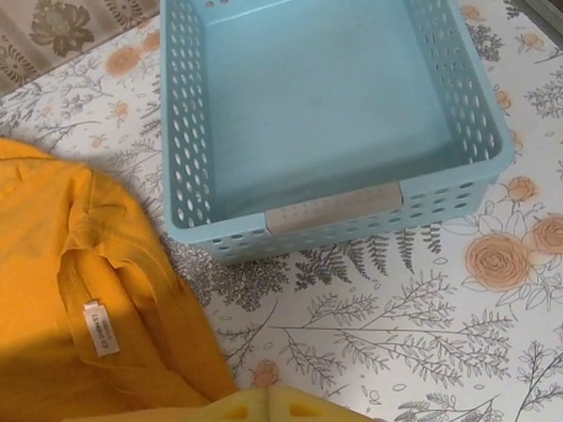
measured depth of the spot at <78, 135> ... 0.471 meters
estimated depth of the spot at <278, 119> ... 0.416 meters
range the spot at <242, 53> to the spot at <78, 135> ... 0.182 meters
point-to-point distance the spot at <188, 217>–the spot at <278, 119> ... 0.134 meters
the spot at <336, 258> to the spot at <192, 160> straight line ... 0.130 meters
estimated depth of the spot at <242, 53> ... 0.460 meters
